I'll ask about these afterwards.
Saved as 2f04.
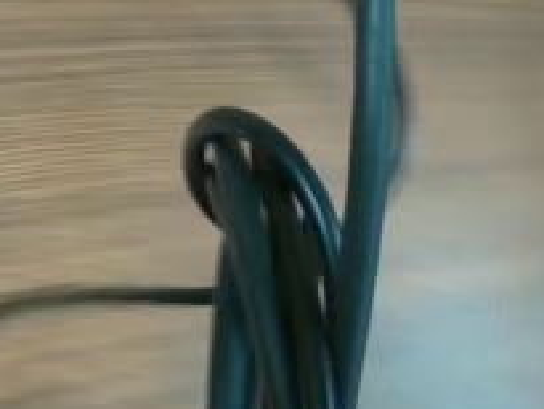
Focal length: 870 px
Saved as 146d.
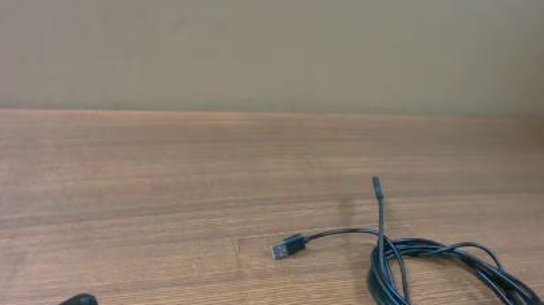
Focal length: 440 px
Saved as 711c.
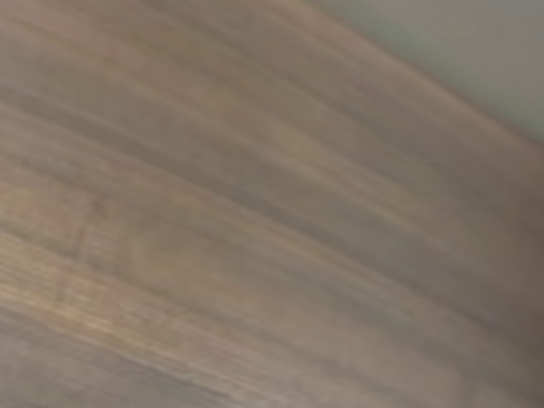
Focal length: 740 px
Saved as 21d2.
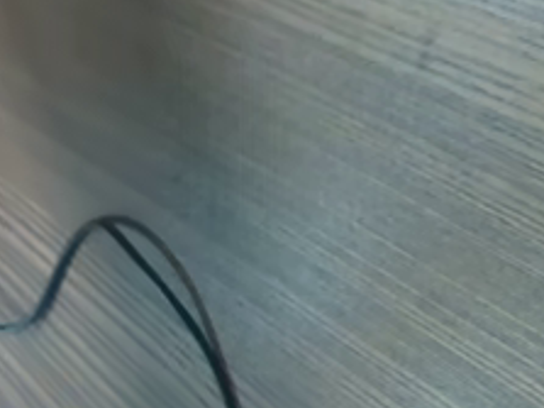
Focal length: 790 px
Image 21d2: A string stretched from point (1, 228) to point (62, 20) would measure 11 cm.
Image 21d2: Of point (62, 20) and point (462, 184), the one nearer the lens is point (462, 184).
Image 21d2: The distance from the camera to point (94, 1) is 29 cm.
